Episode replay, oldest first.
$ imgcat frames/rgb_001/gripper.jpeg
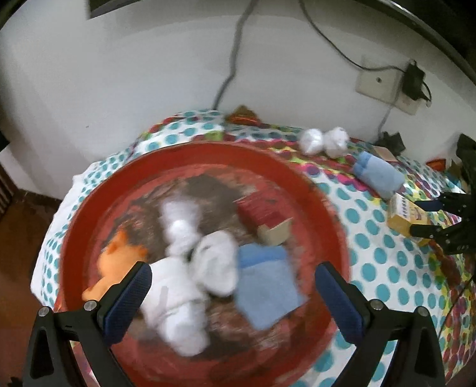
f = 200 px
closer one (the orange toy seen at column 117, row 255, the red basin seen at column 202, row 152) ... orange toy
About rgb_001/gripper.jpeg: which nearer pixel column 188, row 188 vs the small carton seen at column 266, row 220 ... small carton seen at column 266, row 220
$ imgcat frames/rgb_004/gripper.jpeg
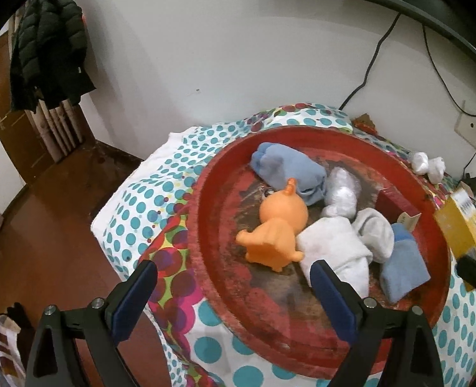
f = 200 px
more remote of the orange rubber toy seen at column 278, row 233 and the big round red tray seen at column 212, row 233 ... big round red tray
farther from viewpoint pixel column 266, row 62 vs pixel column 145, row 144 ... pixel column 145, row 144
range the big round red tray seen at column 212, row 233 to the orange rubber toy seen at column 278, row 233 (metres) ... 0.081
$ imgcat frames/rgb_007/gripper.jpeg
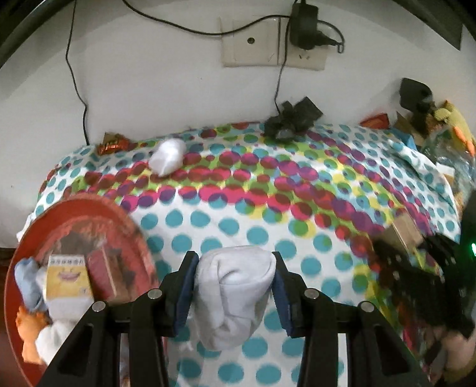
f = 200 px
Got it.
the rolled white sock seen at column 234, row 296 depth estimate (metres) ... 0.084
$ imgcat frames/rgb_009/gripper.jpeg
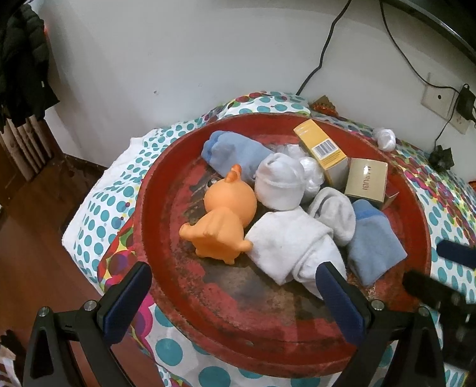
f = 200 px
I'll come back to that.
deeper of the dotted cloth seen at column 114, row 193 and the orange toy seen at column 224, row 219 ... dotted cloth
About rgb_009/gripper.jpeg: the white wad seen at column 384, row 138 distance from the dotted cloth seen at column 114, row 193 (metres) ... 0.548
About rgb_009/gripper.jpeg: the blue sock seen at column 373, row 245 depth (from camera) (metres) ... 0.138
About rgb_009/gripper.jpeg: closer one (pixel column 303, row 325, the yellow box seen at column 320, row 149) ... pixel column 303, row 325
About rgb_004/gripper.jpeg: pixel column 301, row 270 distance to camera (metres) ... 0.168
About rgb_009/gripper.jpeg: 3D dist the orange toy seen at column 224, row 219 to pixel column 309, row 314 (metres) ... 0.106
